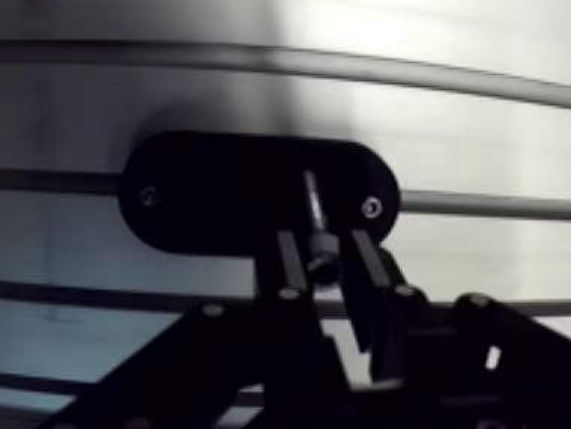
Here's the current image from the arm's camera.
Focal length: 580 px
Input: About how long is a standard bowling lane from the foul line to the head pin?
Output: It is 60 feet, or about 18.3 metres, from the foul line to the head pin.
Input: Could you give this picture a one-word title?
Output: Reaching
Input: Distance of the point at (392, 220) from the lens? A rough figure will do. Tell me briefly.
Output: The point at (392, 220) appears at a camera distance of 22 centimetres.
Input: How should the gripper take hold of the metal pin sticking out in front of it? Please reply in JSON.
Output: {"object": "metal pin", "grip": "close both fingers evenly around it", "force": "gentle but firm", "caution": "line up first so the fingers don't knock the black plate"}
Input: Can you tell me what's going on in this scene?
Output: A dark two-fingered gripper is reaching toward a metal pin in front of a black plate with rounded ends. Behind it, several rods or bars run across a pale, softly lit background.
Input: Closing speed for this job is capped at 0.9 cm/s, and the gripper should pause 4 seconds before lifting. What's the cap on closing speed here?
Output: 0.9 cm/s
